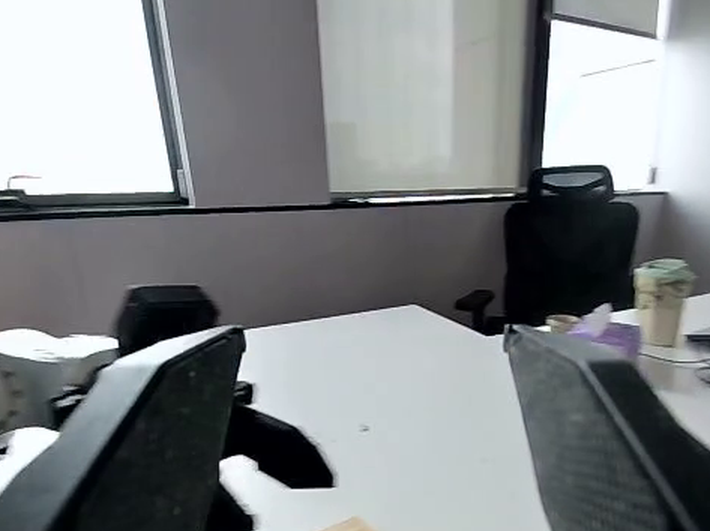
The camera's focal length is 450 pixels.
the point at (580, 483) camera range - 2.6in.
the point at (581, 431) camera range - 2.6in.
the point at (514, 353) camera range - 3.7in.
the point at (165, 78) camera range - 57.1in.
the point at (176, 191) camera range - 59.0in.
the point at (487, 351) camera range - 30.2in.
